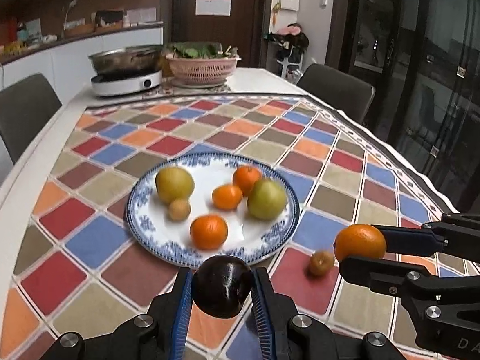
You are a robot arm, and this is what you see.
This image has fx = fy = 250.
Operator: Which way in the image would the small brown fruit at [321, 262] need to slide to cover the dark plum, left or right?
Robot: left
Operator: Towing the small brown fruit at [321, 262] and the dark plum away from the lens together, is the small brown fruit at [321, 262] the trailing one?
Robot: no
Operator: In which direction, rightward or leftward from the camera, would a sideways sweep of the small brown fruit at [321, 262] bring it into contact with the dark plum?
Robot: leftward
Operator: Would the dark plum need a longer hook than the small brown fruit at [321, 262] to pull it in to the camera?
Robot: no
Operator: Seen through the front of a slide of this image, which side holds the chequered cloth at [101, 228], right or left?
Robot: left
